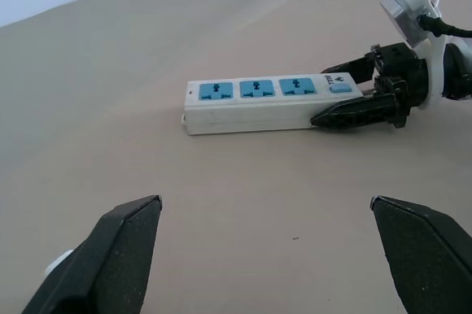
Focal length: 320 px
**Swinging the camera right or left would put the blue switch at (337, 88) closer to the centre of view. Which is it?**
Right.

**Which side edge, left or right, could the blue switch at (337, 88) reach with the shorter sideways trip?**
Right.

